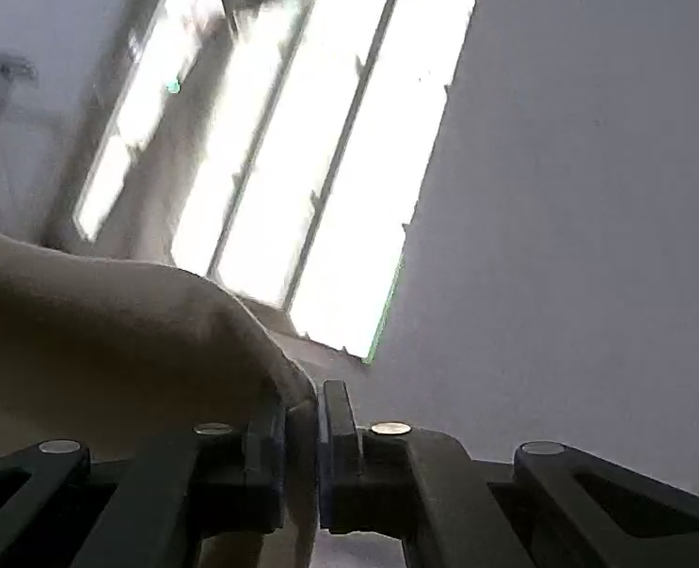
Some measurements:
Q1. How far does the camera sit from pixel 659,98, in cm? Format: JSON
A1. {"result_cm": 146.7}

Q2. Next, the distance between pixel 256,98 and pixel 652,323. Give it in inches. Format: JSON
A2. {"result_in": 42.8}

